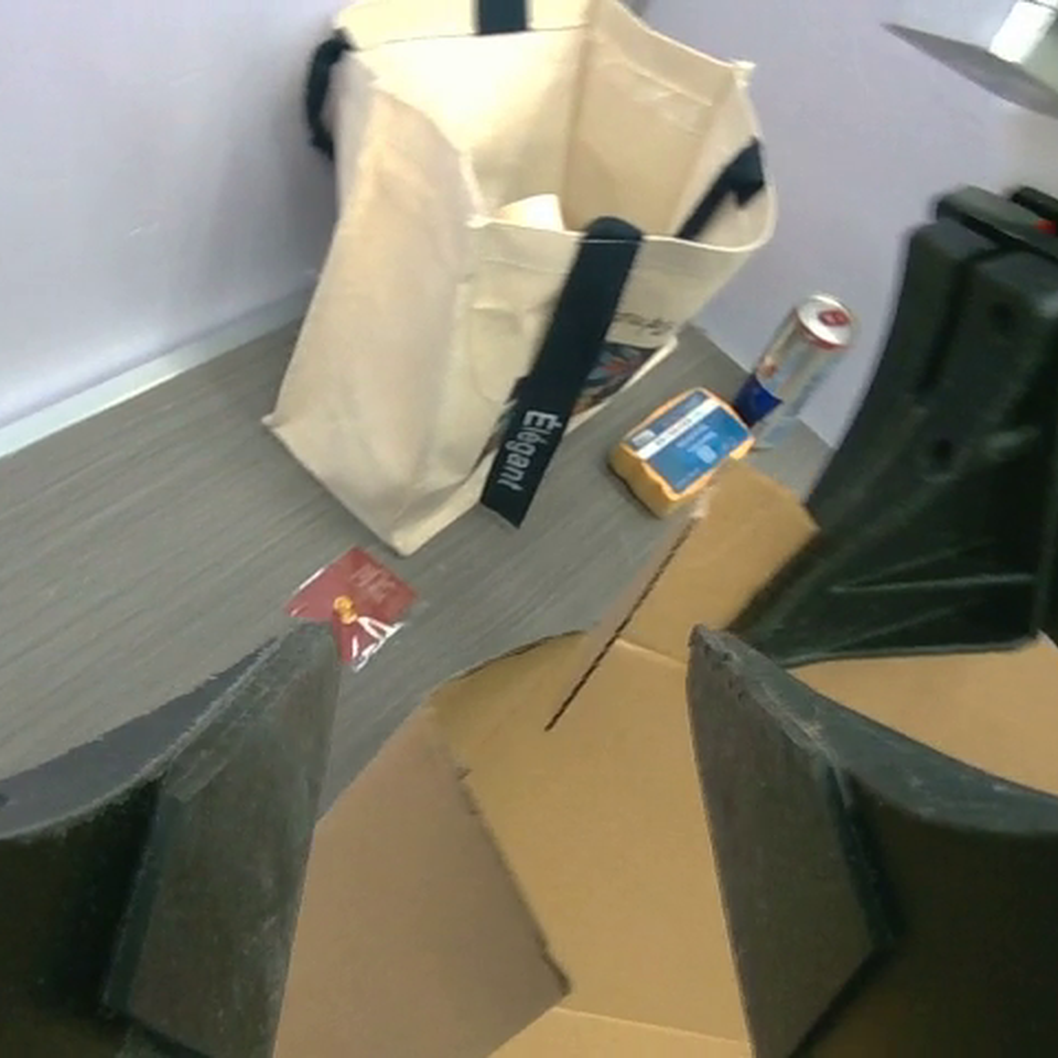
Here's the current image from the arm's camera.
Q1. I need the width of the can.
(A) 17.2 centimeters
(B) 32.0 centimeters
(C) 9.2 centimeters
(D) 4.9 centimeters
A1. (D)

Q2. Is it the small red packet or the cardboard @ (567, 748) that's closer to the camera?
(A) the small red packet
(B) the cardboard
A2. (B)

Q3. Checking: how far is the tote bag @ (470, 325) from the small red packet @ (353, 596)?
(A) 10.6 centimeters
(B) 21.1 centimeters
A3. (B)

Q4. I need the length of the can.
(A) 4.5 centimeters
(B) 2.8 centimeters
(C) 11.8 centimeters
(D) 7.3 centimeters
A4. (C)

